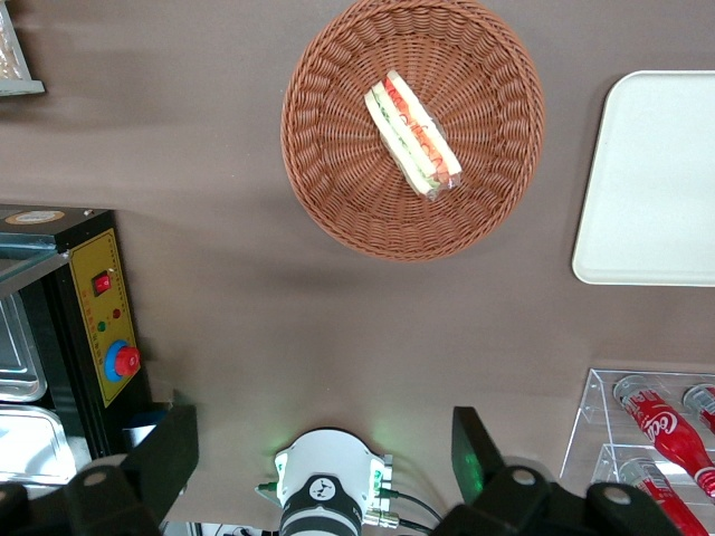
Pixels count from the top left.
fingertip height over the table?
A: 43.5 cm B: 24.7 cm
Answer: A
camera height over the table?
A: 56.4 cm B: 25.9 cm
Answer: A
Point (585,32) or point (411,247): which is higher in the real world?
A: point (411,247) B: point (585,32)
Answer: A
